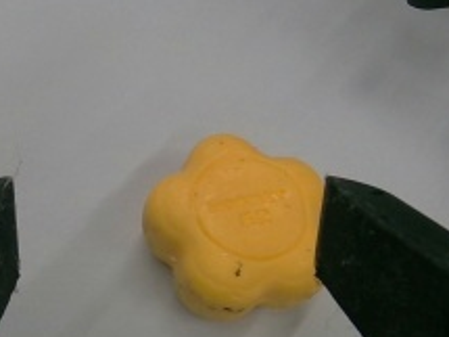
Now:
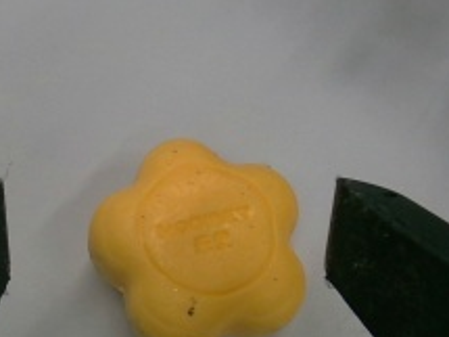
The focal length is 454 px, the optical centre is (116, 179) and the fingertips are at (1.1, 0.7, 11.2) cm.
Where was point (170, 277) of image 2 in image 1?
[219, 244]
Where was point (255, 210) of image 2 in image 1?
[290, 193]
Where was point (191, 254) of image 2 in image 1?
[237, 226]
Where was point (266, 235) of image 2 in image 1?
[300, 214]
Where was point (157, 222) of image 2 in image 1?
[208, 199]
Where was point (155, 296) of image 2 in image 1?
[207, 259]
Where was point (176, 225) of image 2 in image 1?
[224, 202]
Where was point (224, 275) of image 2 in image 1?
[265, 244]
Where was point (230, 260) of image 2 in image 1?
[270, 233]
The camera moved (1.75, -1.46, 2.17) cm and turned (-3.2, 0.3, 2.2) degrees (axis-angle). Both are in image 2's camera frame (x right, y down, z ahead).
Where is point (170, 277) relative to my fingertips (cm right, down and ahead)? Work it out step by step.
Same point in image 1: (219, 244)
Lens distortion: small
Corrected for the turn = (219, 244) rotated by (3.2, -0.3, -2.2) degrees = (218, 214)
Disparity in y = 214 - 277 = -63 px
Pixels from centre = 214 - 179 = 35 px
Depth = (focal length × move down - pixels from centre × move ahead) / disparity = (454 × (-1.46) - 35 × 2.17) / (-63) = (-662.84 - 75.95) / (-63) = -738.79 / (-63) = 11.7 cm
Right of the camera = (x - centre x) × depth / focal length = (170 - 116) × 11.7 / 454 = 1.4 cm
Down from the camera = (y - centre y) × depth / focal length = (277 - 179) × 11.7 / 454 = 2.5 cm
From the fingertips = (right, down, depth) - fingertips = (1.4, 2.5, 11.7) - (1.1, 0.7, 11.2) = (0.3, 1.8, 0.5) cm
Would the fingertips close on that exact spot? no
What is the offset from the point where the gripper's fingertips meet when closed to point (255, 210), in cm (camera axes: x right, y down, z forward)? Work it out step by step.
Same point in image 1: (290, 193)
Lens distortion: small
Corrected for the turn = (290, 193) rotated by (3.2, -0.3, -2.2) degrees = (287, 161)
Disparity in y = 161 - 210 = -49 px
Pixels from centre = 161 - 179 = -18 px
Depth = (focal length × move down - pixels from centre × move ahead) / disparity = (454 × (-1.46) - (-18) × 2.17) / (-49) = (-662.84 - (-39.06)) / (-49) = -623.78 / (-49) = 12.7 cm
Right of the camera = (x - centre x) × depth / focal length = (255 - 116) × 12.7 / 454 = 3.9 cm
Down from the camera = (y - centre y) × depth / focal length = (210 - 179) × 12.7 / 454 = 0.9 cm
From the fingertips = (right, down, depth) - fingertips = (3.9, 0.9, 12.7) - (1.1, 0.7, 11.2) = (2.8, 0.2, 1.5) cm
Would the fingertips close on that exact spot? maybe
